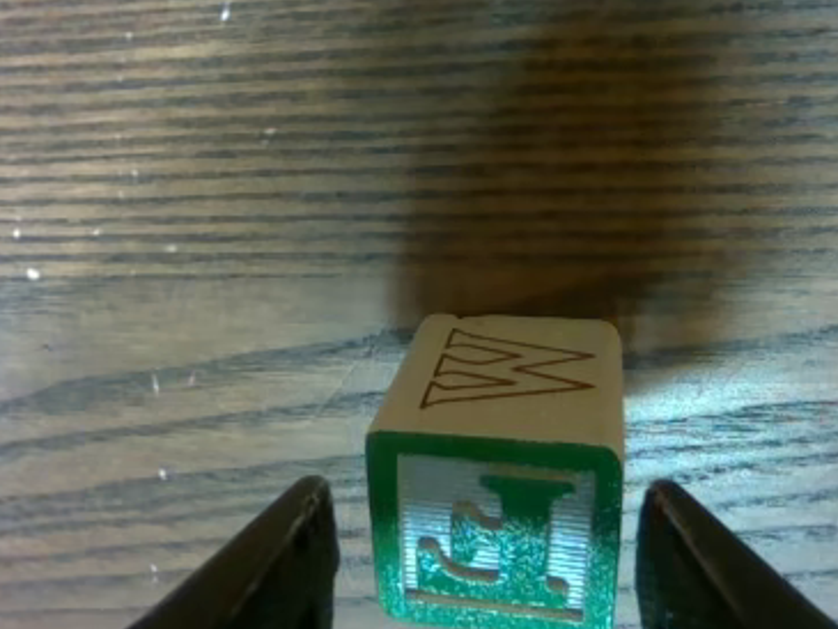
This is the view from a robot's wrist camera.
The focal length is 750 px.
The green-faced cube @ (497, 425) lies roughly 1.8 cm from the fingertips.
